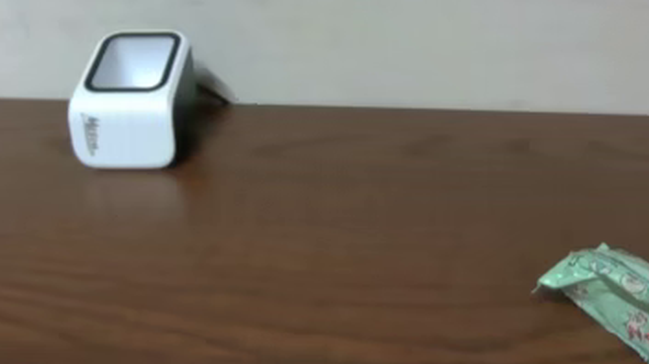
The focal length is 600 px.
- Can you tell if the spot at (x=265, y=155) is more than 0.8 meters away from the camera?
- nope
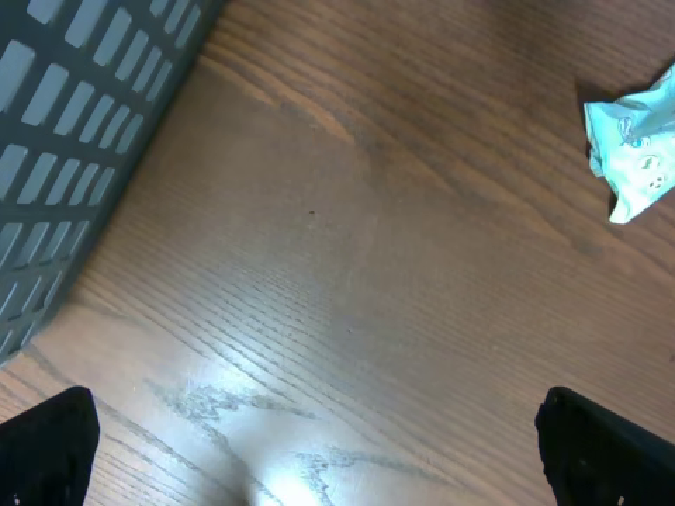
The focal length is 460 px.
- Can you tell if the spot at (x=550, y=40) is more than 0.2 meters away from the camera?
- yep
